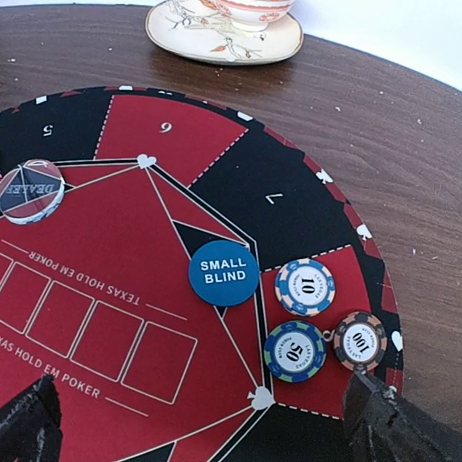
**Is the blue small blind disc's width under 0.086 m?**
Yes.

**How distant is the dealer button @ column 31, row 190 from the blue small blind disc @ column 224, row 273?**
Somewhere around 0.168 m.

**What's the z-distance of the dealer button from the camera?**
I'd estimate 0.255 m.

